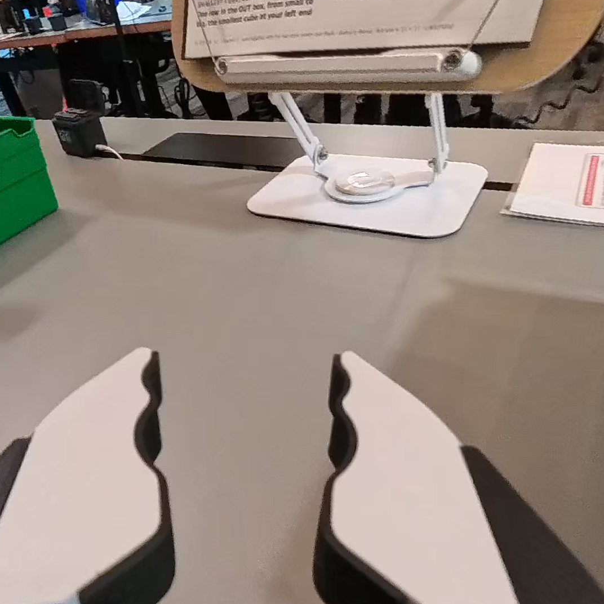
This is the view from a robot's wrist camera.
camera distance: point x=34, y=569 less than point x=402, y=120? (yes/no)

yes

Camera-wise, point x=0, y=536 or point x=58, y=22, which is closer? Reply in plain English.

Point x=0, y=536 is closer.

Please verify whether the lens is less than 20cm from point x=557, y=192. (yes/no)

no

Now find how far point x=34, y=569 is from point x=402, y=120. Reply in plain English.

Roughly 255.2cm in a straight line.

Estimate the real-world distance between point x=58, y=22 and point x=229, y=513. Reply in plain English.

270.9cm or so.

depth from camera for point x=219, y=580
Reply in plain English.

Its depth is about 19.9cm.

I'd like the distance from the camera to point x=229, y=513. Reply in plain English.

Depth: 22.8cm.

